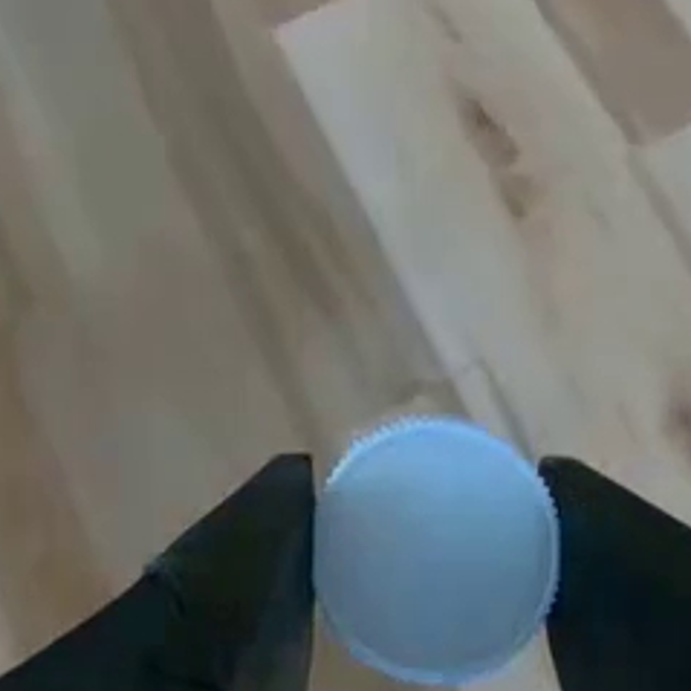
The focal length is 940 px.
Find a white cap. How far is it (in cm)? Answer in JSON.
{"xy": [432, 550], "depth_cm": 9.5}
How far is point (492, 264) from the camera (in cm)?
32.0
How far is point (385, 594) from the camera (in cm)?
9.5
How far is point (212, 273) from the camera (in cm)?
32.5
